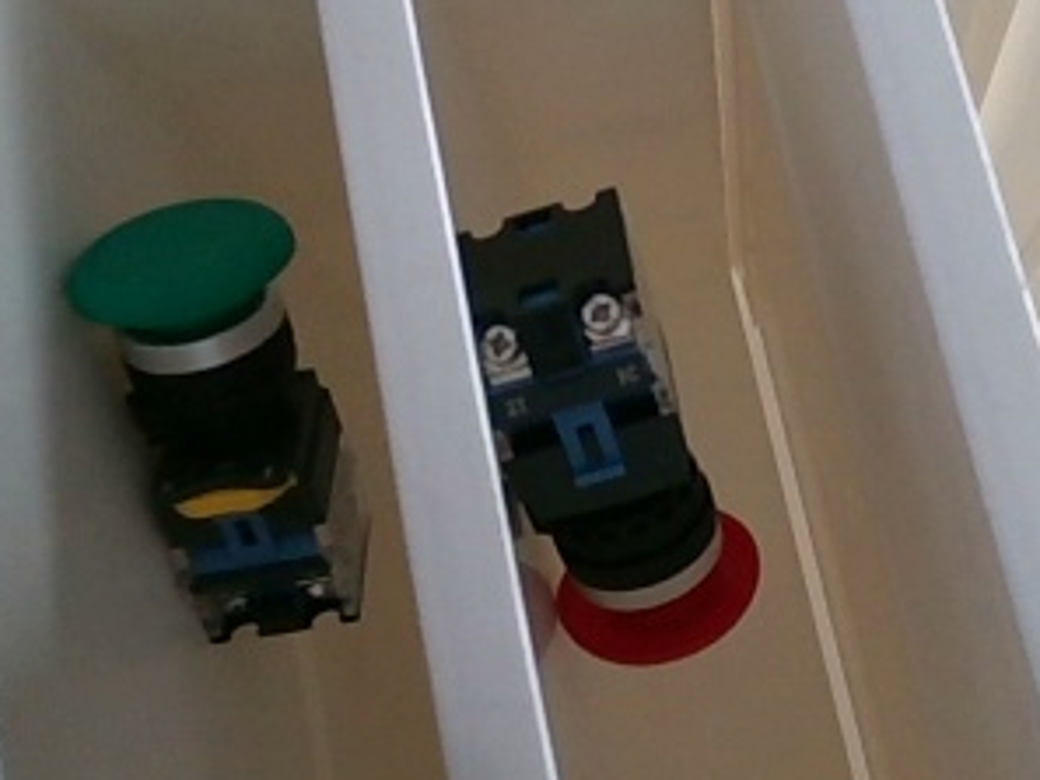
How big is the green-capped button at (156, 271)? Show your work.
Real size ≈ 3.5 cm
Edges: (71, 271), (281, 271)
Apparent size = 281 - 71 = 210 px
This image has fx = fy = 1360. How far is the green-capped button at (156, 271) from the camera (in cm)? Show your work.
Distance = focal length · real size / apparent size = 1360 · 3.5 / 210 = 22.7 cm
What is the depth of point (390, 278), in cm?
17.3
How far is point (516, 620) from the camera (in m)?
0.159
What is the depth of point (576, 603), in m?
0.242
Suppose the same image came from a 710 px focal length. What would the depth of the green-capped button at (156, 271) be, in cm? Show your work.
Distance = focal length · real size / apparent size = 710 · 3.5 / 210 = 11.8 cm
